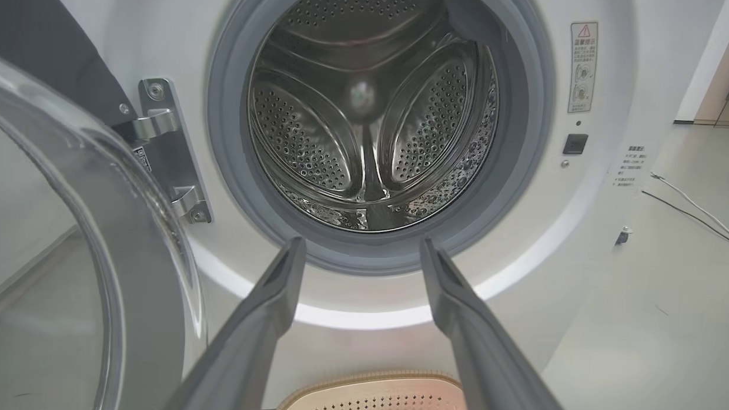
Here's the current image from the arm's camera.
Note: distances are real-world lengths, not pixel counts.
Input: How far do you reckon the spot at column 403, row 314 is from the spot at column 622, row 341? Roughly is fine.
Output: about 562 mm
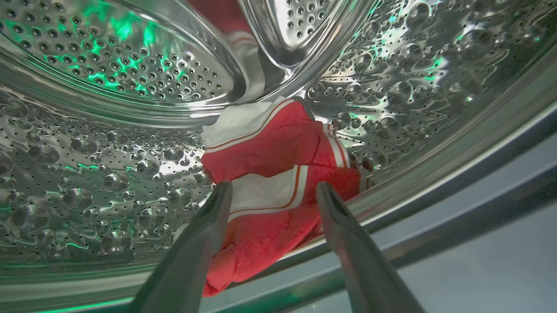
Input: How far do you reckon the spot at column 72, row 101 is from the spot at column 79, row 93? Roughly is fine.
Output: about 12 mm
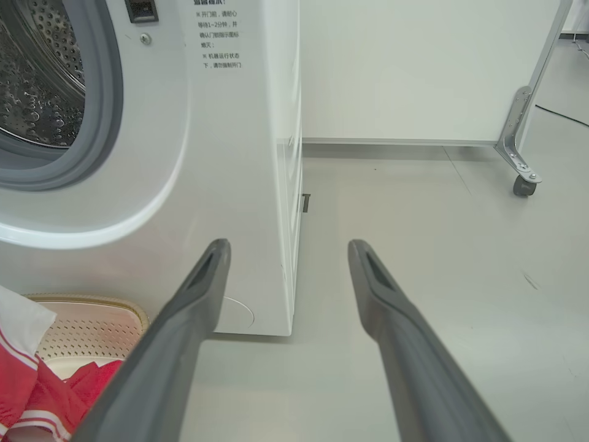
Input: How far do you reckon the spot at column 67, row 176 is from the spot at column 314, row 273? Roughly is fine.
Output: about 431 mm
